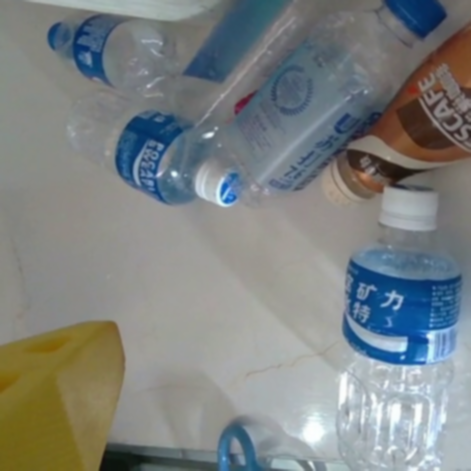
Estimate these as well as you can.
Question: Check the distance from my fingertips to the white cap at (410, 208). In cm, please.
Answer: 17

